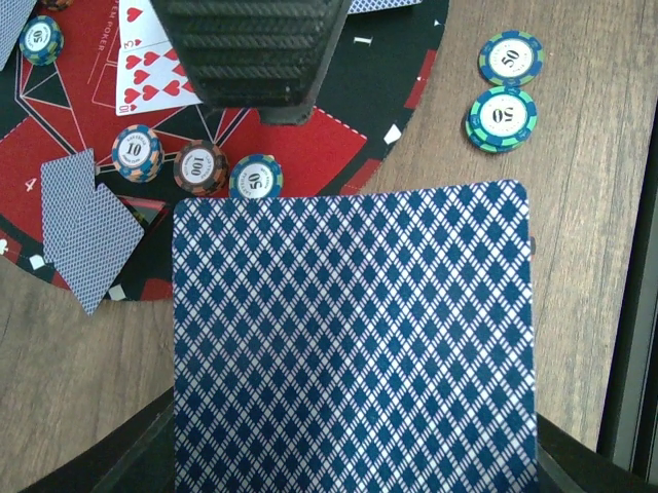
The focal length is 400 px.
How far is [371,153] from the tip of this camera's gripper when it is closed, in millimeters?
211

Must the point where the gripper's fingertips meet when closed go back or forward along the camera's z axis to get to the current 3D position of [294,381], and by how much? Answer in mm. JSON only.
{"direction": "back", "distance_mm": 29}

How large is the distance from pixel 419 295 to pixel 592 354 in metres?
0.231

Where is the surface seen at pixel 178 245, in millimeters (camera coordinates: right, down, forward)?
(-27, -1, 71)

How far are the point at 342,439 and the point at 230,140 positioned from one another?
0.910 ft

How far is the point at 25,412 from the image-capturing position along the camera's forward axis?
0.319 meters

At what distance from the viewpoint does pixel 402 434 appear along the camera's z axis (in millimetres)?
65

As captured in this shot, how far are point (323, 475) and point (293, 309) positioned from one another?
0.026 m

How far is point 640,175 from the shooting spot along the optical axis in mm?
243

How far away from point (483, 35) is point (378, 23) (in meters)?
0.074

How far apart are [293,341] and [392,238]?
2.3 centimetres

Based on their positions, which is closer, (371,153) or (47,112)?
(371,153)

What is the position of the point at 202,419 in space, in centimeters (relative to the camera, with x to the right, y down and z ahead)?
(-2.2, 2.9, 6.8)

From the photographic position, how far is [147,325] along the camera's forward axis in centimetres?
30.4

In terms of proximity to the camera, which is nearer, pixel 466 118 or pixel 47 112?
pixel 466 118

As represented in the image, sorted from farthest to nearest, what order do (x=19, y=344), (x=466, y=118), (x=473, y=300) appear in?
1. (x=19, y=344)
2. (x=466, y=118)
3. (x=473, y=300)

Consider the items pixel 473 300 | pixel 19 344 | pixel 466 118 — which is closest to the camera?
pixel 473 300

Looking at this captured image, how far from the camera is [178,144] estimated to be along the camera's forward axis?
314 millimetres

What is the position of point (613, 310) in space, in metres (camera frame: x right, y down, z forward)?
(0.167, 0.036, 0.238)

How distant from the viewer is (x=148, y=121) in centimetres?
32.2

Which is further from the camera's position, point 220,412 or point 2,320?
point 2,320

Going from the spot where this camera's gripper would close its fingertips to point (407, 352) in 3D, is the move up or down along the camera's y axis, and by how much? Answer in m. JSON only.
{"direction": "up", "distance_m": 0.019}

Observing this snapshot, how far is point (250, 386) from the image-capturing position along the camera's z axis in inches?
2.64

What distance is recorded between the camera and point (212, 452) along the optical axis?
0.068 m

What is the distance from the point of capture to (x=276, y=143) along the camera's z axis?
0.295m

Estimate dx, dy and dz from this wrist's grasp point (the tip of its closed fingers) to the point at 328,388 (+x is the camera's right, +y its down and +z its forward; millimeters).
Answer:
(-1, -13, -31)

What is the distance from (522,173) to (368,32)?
0.487ft
